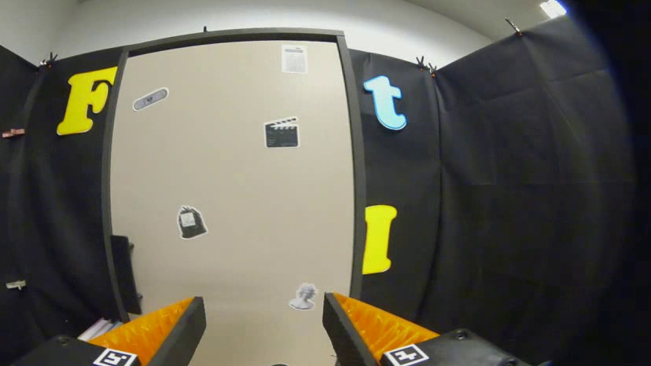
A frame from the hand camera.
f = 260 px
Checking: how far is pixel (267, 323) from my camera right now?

0.365 metres

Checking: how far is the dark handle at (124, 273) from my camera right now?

0.294 metres

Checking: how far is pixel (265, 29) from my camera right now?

0.365 metres

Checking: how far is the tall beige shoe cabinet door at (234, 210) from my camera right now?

0.355 metres

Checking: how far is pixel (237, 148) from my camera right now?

0.358 metres

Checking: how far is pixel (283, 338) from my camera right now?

0.371 metres

